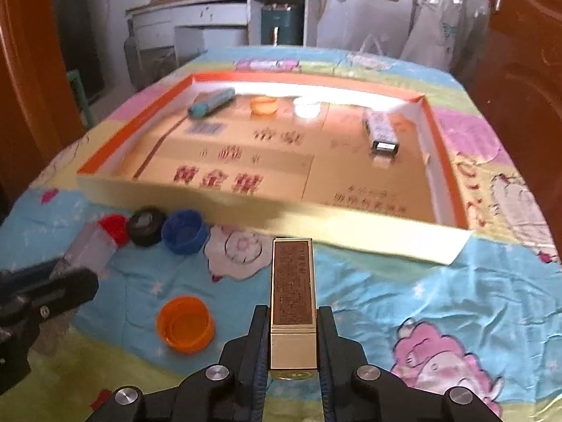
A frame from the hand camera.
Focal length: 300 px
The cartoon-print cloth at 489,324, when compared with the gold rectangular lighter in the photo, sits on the right.
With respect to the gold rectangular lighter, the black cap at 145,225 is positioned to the left in the frame.
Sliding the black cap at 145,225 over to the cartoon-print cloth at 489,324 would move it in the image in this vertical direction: down.
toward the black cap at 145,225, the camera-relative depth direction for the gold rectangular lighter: farther
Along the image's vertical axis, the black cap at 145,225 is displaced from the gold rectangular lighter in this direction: up.
